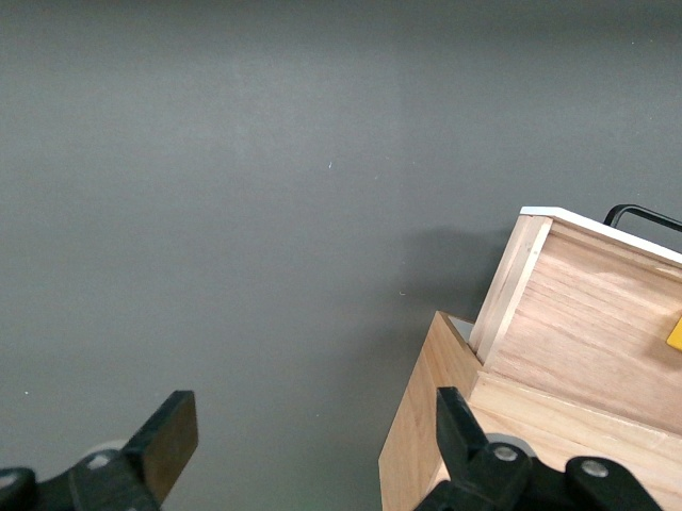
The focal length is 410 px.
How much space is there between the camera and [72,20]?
53.9cm

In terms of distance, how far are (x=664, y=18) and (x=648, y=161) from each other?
0.174m

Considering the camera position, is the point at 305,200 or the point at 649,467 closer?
the point at 649,467

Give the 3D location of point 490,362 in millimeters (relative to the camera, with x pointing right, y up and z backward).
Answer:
(147, -103, -414)

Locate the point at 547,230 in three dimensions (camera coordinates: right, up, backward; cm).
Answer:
(19.6, 2.9, -39.7)

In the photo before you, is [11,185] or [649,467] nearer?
[649,467]

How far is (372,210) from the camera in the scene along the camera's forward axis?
1.882 feet

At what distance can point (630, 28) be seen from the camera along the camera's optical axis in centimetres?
52.0

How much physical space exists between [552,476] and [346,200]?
0.491 m

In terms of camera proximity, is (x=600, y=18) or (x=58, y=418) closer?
(x=600, y=18)

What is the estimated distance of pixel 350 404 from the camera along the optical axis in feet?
2.064

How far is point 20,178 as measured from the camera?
58.0 cm

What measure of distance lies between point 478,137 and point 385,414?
0.425 m

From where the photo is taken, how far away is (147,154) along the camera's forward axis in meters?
0.569

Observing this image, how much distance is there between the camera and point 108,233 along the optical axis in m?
0.591

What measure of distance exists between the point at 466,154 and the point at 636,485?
0.512 m

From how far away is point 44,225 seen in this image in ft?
1.941
